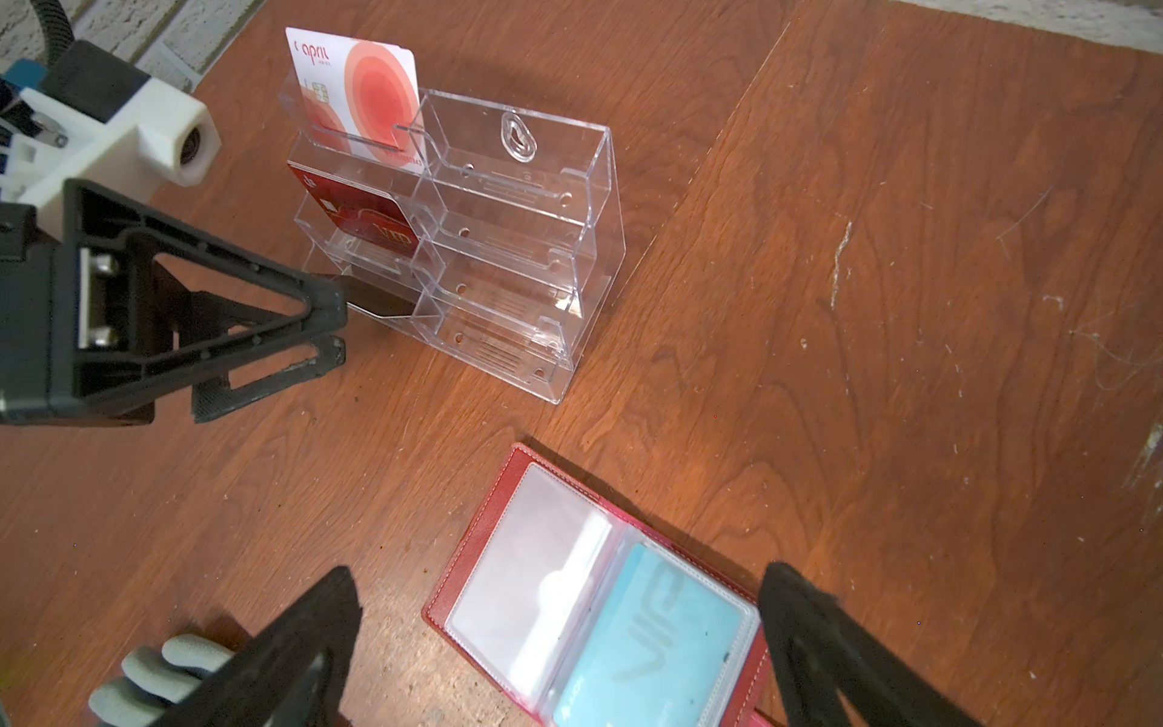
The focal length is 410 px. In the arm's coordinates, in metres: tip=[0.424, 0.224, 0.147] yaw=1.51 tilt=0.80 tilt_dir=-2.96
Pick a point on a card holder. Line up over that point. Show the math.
Card holder: pixel (591, 604)
Where the gripper would land: (610, 533)
Error right in the image ≈ -0.011 m
Error up in the image ≈ -0.032 m
Image right, in the arm's axes = (cos(yaw), sin(yaw)) = (cos(1.51), sin(1.51)) = (0.061, 0.998)
Image up, in the arm's axes = (-sin(yaw), cos(yaw)) = (-0.998, 0.061)
Move = error right · image right + error up · image up = -0.011 · (0.061, 0.998) + (-0.032) · (-0.998, 0.061) = (0.031, -0.013) m
Goal = tip + move = (0.424, 0.224) + (0.031, -0.013) = (0.455, 0.211) m
Distance to move = √(0.031² + (-0.013)²) = 0.034 m
Already lined up (within 0.02 m)? 0.034 ≥ 0.02, so no
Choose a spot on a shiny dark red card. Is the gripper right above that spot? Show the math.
Shiny dark red card: pixel (359, 211)
Where the gripper would land: (610, 533)
Error right in the image ≈ -0.144 m
Error up in the image ≈ 0.178 m
Image right, in the arm's axes = (cos(yaw), sin(yaw)) = (cos(1.51), sin(1.51)) = (0.061, 0.998)
Image up, in the arm's axes = (-sin(yaw), cos(yaw)) = (-0.998, 0.061)
Move = error right · image right + error up · image up = -0.144 · (0.061, 0.998) + 0.178 · (-0.998, 0.061) = (-0.186, -0.133) m
Goal = tip + move = (0.424, 0.224) + (-0.186, -0.133) = (0.238, 0.091) m
Distance to move = √((-0.186)² + (-0.133)²) = 0.229 m
Lined up (within 0.02 m)? 0.229 ≥ 0.02, so no
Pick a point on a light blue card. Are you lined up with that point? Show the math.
Light blue card: pixel (655, 649)
Where the gripper would land: (610, 533)
Error right in the image ≈ 0.020 m
Error up in the image ≈ -0.047 m
Image right, in the arm's axes = (cos(yaw), sin(yaw)) = (cos(1.51), sin(1.51)) = (0.061, 0.998)
Image up, in the arm's axes = (-sin(yaw), cos(yaw)) = (-0.998, 0.061)
Move = error right · image right + error up · image up = 0.020 · (0.061, 0.998) + (-0.047) · (-0.998, 0.061) = (0.048, 0.017) m
Goal = tip + move = (0.424, 0.224) + (0.048, 0.017) = (0.472, 0.241) m
Distance to move = √(0.048² + 0.017²) = 0.051 m
Lined up (within 0.02 m)? 0.051 ≥ 0.02, so no
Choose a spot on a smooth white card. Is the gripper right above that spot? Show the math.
Smooth white card: pixel (359, 88)
Where the gripper would land: (610, 533)
Error right in the image ≈ -0.116 m
Error up in the image ≈ 0.215 m
Image right, in the arm's axes = (cos(yaw), sin(yaw)) = (cos(1.51), sin(1.51)) = (0.061, 0.998)
Image up, in the arm's axes = (-sin(yaw), cos(yaw)) = (-0.998, 0.061)
Move = error right · image right + error up · image up = -0.116 · (0.061, 0.998) + 0.215 · (-0.998, 0.061) = (-0.222, -0.103) m
Goal = tip + move = (0.424, 0.224) + (-0.222, -0.103) = (0.202, 0.121) m
Distance to move = √((-0.222)² + (-0.103)²) = 0.245 m
Lined up (within 0.02 m)? 0.245 ≥ 0.02, so no
